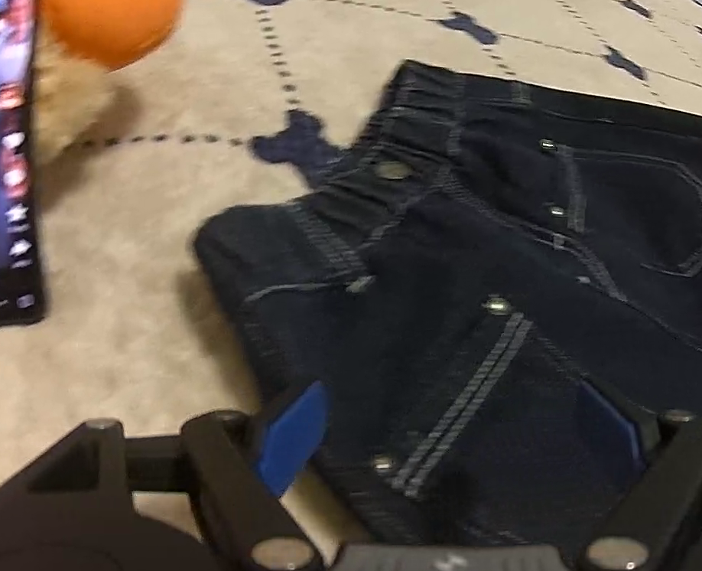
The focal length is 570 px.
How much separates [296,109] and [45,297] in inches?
7.31

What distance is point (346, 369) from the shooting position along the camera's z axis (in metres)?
0.206

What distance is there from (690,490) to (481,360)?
0.501 feet

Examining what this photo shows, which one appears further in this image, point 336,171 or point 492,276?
point 336,171

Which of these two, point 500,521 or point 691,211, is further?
point 691,211

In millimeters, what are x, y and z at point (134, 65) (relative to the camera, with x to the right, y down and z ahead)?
(-139, -132, 320)

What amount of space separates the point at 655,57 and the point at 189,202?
2.019ft

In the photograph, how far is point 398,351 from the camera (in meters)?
0.217

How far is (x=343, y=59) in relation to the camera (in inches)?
15.02

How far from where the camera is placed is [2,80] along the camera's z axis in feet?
0.575

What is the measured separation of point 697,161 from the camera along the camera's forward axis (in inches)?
12.89

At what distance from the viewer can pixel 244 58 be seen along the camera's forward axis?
0.351 meters

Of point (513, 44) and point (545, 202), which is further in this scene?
point (513, 44)

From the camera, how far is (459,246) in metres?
0.247

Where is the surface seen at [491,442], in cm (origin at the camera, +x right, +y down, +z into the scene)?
(5.1, 5.9, 20.3)

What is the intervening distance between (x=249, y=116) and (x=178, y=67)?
6.6 cm

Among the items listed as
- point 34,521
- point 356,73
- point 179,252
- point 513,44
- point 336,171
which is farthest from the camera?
point 513,44

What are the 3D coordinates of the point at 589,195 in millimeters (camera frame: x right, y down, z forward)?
(143, -54, 321)

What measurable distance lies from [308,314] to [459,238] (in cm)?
8.4

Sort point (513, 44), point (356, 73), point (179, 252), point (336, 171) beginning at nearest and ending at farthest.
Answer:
point (179, 252)
point (336, 171)
point (356, 73)
point (513, 44)

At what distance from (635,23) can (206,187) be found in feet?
2.263

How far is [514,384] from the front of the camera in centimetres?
21.8

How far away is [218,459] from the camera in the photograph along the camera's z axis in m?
0.087
